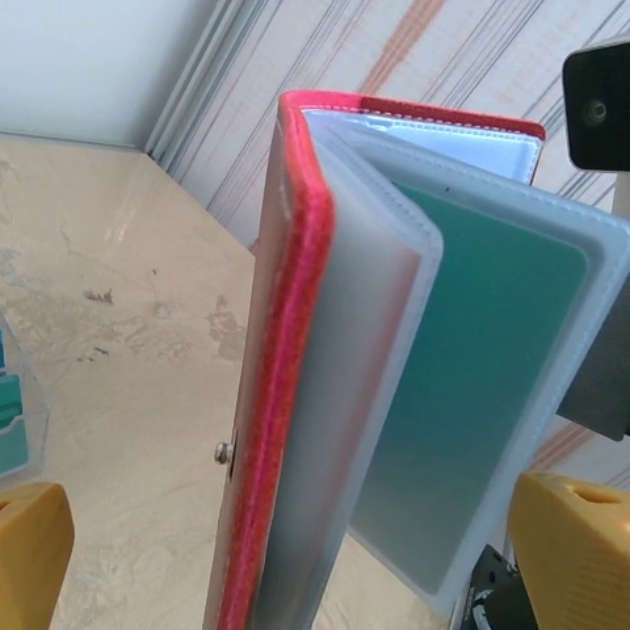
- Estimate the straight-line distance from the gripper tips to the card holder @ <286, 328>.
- 1.9 inches.
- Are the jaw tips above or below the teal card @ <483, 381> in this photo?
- Below.
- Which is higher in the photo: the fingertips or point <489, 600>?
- The fingertips.
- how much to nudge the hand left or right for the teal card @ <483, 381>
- 1.3 inches to the right.
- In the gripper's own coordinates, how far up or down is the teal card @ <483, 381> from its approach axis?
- 0.9 inches up.
